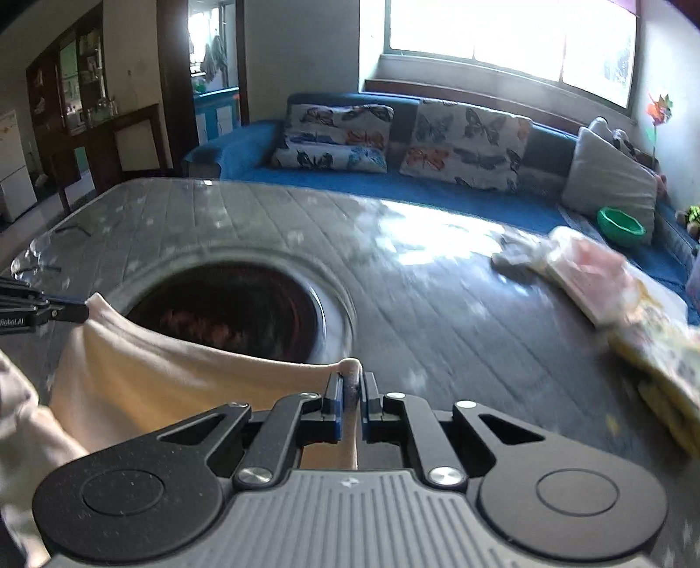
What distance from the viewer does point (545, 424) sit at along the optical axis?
0.718 ft

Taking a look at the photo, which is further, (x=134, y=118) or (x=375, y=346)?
(x=134, y=118)

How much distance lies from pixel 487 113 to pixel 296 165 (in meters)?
1.03

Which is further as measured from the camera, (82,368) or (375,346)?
(375,346)

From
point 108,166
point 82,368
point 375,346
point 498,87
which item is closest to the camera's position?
point 82,368

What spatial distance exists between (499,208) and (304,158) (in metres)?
0.98

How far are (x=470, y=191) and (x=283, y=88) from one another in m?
1.33

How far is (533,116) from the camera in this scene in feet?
5.11

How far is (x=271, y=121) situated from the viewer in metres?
1.69

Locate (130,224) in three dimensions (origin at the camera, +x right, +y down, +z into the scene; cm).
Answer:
(-39.2, -13.9, 47.0)

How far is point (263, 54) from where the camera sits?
1592 mm

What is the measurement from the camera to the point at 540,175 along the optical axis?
144.4 cm

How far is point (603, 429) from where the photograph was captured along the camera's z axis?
0.21m

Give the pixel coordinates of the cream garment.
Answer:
[175, 385]

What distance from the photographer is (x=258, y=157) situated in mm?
1543

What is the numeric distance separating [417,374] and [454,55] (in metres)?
2.61

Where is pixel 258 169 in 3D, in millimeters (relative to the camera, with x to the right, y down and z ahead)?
(-477, -687, 1538)

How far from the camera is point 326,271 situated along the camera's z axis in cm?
36.6
